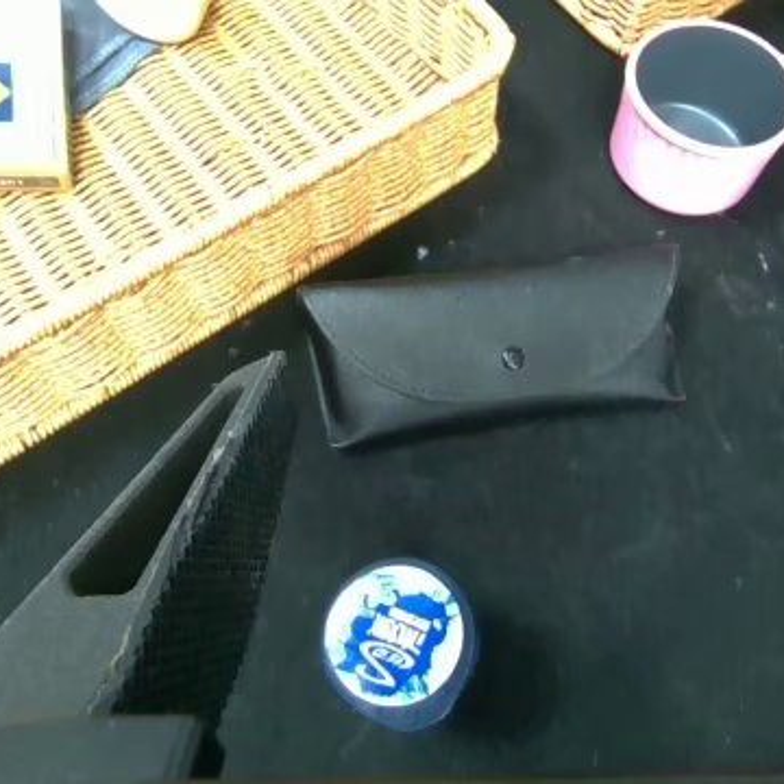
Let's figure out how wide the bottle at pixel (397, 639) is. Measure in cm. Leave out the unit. 4.7
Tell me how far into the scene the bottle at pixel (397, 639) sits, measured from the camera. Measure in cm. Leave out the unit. 20.9
